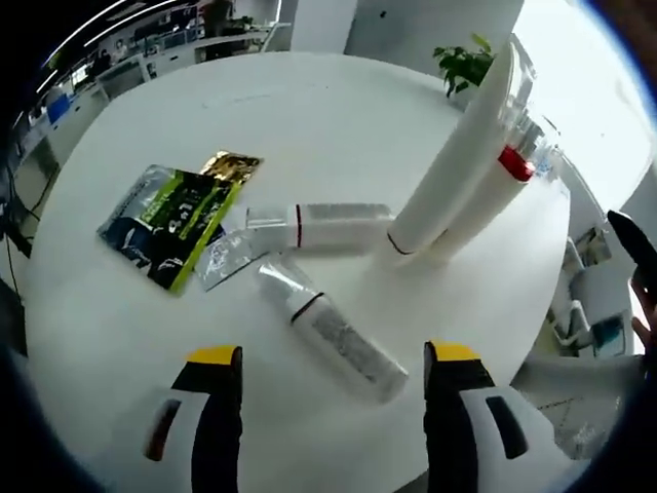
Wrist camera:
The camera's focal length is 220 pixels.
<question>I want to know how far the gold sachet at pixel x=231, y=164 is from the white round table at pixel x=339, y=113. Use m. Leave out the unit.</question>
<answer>0.217</answer>
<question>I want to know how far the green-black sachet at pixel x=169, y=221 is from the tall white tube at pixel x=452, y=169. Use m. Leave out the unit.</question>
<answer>0.229</answer>
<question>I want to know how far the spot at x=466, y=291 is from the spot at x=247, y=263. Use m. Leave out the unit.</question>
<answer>0.209</answer>
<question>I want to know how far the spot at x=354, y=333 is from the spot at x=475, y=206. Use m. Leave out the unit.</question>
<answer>0.122</answer>
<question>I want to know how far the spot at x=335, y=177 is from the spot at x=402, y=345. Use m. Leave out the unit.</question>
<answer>0.183</answer>
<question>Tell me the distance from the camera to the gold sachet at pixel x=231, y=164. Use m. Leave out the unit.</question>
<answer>0.217</answer>
